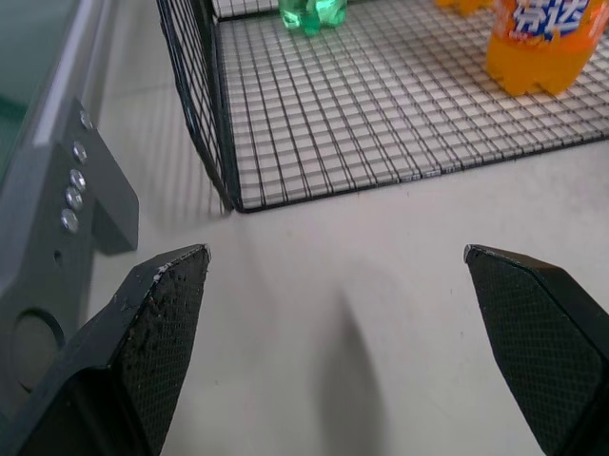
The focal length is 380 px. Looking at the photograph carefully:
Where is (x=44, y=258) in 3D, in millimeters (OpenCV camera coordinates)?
(-80, 9, 114)

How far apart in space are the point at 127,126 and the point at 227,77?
9.1 cm

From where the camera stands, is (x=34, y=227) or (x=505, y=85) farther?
(x=505, y=85)

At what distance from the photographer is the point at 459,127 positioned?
9.36 inches

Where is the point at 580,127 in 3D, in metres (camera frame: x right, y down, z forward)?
(0.168, -0.062, 0.225)

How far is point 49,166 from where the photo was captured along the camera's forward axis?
0.438 ft

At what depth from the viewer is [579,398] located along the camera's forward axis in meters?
0.062

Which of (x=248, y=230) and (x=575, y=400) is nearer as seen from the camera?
(x=575, y=400)

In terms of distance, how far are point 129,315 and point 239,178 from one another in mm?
170

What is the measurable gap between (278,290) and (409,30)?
0.278m

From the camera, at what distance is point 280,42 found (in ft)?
1.121

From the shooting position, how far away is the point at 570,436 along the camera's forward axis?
63 millimetres

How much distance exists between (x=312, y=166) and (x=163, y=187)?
0.092 metres

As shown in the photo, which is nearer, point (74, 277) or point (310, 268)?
point (74, 277)

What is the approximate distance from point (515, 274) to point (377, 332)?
0.081 m

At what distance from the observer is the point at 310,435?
0.131 metres

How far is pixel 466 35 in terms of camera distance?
0.311 m

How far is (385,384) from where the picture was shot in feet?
0.458

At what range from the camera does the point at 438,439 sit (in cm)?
12.5

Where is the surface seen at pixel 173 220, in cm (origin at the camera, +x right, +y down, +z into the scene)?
(-7.3, -0.5, 20.9)

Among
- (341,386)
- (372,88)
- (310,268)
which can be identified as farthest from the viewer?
(372,88)

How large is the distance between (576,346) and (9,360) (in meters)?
0.122

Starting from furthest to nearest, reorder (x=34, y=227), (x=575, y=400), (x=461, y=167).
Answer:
(x=461, y=167) > (x=34, y=227) > (x=575, y=400)
